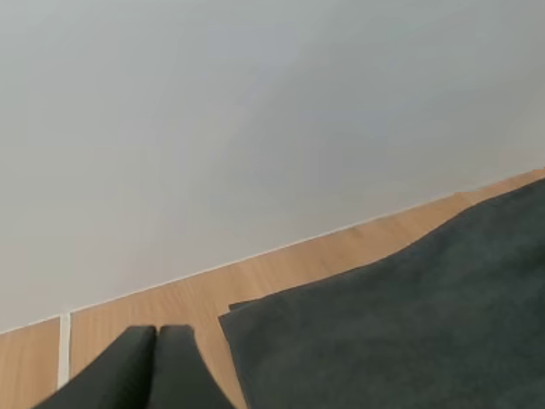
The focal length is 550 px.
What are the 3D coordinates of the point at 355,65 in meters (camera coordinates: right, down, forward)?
(0.074, -0.128, 0.510)

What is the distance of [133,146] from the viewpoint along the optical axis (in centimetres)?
49.5

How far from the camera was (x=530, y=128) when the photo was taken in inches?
23.98

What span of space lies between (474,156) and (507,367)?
253 millimetres

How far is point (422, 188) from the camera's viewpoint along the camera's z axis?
0.620 m

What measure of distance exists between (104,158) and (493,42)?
0.382 meters

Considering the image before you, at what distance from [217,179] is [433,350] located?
25.0 cm

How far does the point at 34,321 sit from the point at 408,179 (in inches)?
17.39

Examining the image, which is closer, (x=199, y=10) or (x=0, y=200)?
(x=199, y=10)

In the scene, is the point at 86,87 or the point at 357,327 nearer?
the point at 86,87

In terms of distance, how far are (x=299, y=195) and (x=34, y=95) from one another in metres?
0.279

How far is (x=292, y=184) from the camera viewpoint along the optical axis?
569 millimetres

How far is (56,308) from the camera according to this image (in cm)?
58.2

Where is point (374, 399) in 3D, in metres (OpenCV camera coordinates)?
(0.080, 0.155, 0.437)

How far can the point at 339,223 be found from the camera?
24.35 inches

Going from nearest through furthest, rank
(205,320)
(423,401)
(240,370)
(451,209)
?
(423,401)
(240,370)
(205,320)
(451,209)

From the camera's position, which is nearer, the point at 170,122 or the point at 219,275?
the point at 170,122

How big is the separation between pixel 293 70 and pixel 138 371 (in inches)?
16.83

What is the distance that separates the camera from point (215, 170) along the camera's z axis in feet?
1.752

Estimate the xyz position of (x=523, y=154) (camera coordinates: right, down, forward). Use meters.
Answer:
(0.275, -0.055, 0.630)

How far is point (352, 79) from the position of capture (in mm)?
518

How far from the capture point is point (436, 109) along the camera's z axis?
56.4cm

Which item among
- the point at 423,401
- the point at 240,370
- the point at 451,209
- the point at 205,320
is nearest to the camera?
the point at 423,401
